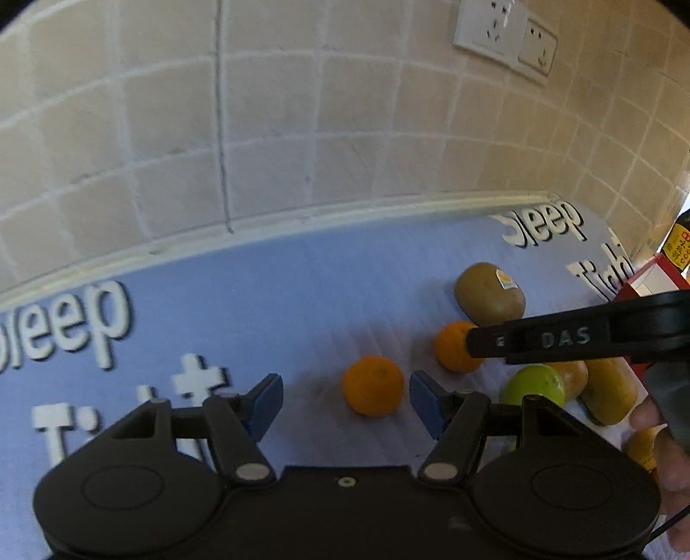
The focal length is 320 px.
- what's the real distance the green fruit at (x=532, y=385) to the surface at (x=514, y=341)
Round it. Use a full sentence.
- As the crow flies, the green fruit at (x=532, y=385) to the surface at (x=514, y=341) is 6 cm.
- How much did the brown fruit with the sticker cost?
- Can't tell from the photo.
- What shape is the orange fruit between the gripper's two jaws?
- It is round, like a ball.
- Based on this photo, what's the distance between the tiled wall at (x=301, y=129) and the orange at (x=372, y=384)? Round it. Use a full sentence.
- The distance from the tiled wall at (x=301, y=129) to the orange at (x=372, y=384) is 23 cm.
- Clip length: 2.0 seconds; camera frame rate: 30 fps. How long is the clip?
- The clip is 2.0 seconds long.
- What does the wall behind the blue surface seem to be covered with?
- It seems to be covered with ceramic or stone tiles.
